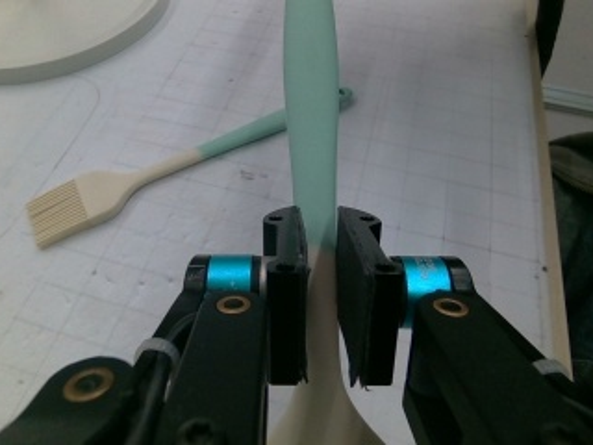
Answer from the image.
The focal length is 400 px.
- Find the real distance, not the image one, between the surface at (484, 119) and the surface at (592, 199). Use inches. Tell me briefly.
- I get 6.0 inches.
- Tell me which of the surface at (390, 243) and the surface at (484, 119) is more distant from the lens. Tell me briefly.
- Probably the surface at (484, 119).
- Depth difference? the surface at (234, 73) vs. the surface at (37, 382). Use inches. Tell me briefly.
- by 4.3 inches
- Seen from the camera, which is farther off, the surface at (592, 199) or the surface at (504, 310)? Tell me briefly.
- The surface at (592, 199) is the more distant one.
